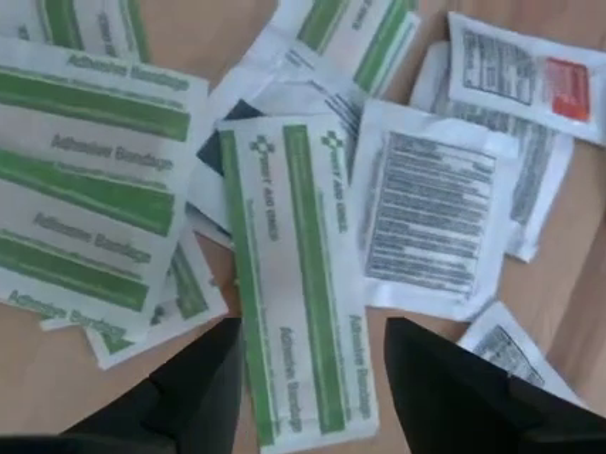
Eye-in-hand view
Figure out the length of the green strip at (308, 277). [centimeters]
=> 9.1 centimeters, roughly.
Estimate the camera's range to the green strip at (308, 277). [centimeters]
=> The green strip at (308, 277) sits about 12.6 centimeters away.
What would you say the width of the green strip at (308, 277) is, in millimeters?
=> I'd put it at 34 millimeters.
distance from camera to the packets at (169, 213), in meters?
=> Looks like 0.115 meters.
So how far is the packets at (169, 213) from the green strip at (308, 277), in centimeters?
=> My estimate is 4.1 centimeters.
